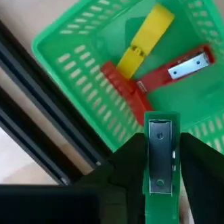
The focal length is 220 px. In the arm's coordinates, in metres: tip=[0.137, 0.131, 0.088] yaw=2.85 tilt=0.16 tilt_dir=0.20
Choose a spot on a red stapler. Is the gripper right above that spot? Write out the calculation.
Red stapler: pixel (176, 71)
Spot straight below the gripper: (160, 142)
Gap right in the image ≈ 0.007 m
Gap up in the image ≈ 0.011 m
Image right, in the arm's axes = (cos(yaw), sin(yaw)) = (cos(2.85), sin(2.85)) = (-0.958, 0.287)
Image up, in the arm's axes = (-sin(yaw), cos(yaw)) = (-0.287, -0.958)
Move = gap right · image right + gap up · image up = 0.007 · (-0.958, 0.287) + 0.011 · (-0.287, -0.958) = (-0.010, -0.009) m
Goal = tip + move = (0.137, 0.131) + (-0.010, -0.009) = (0.127, 0.122) m
Length of the move = √((-0.010)² + (-0.009)²) = 0.013 m
Lined up (within 0.02 m)? 0.013 < 0.02, so yes
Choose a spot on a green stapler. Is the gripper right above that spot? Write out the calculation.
Green stapler: pixel (160, 143)
Spot straight below the gripper: (160, 142)
Gap right in the image ≈ 0.000 m
Gap up in the image ≈ 0.006 m
Image right, in the arm's axes = (cos(yaw), sin(yaw)) = (cos(2.85), sin(2.85)) = (-0.958, 0.287)
Image up, in the arm's axes = (-sin(yaw), cos(yaw)) = (-0.287, -0.958)
Move = gap right · image right + gap up · image up = 0.000 · (-0.958, 0.287) + 0.006 · (-0.287, -0.958) = (-0.002, -0.006) m
Goal = tip + move = (0.137, 0.131) + (-0.002, -0.006) = (0.135, 0.125) m
Length of the move = √((-0.002)² + (-0.006)²) = 0.006 m
Lined up (within 0.02 m)? 0.006 < 0.02, so yes
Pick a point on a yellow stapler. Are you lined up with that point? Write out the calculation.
Yellow stapler: pixel (142, 38)
Spot straight below the gripper: (160, 142)
Gap right in the image ≈ -0.021 m
Gap up in the image ≈ 0.040 m
Image right, in the arm's axes = (cos(yaw), sin(yaw)) = (cos(2.85), sin(2.85)) = (-0.958, 0.287)
Image up, in the arm's axes = (-sin(yaw), cos(yaw)) = (-0.287, -0.958)
Move = gap right · image right + gap up · image up = -0.021 · (-0.958, 0.287) + 0.040 · (-0.287, -0.958) = (0.009, -0.044) m
Goal = tip + move = (0.137, 0.131) + (0.009, -0.044) = (0.146, 0.087) m
Length of the move = √(0.009² + (-0.044)²) = 0.045 m
Lined up (within 0.02 m)? 0.045 ≥ 0.02, so no
